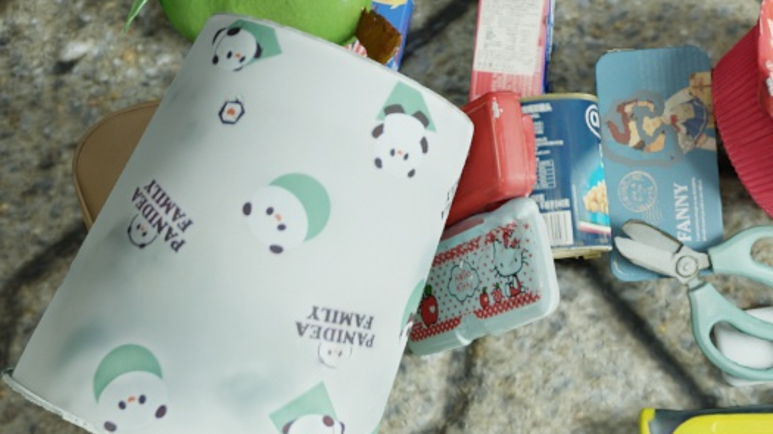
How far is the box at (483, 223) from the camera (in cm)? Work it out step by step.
Edges: (506, 91), (444, 352)
True size ≈ 18.9 cm
Size in pixels = √((506 - 444)² + (352 - 91)²) = 268 px
Focal length ≈ 1350 px
Distance from the camera = focal length · true size / size in pixels = 1350 · 18.9 / 268 = 95.2 cm
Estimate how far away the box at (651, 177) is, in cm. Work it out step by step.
Edges: (639, 50), (658, 278)
True size ≈ 16.9 cm
Size in pixels = √((658 - 639)² + (278 - 50)²) = 229 px
Distance from the camera = focal length · true size / size in pixels = 1350 · 16.9 / 229 = 99.6 cm
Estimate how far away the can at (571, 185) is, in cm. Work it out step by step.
Edges: (559, 93), (578, 256)
True size ≈ 11.6 cm
Size in pixels = √((578 - 559)² + (256 - 93)²) = 164 px
Distance from the camera = focal length · true size / size in pixels = 1350 · 11.6 / 164 = 95.5 cm
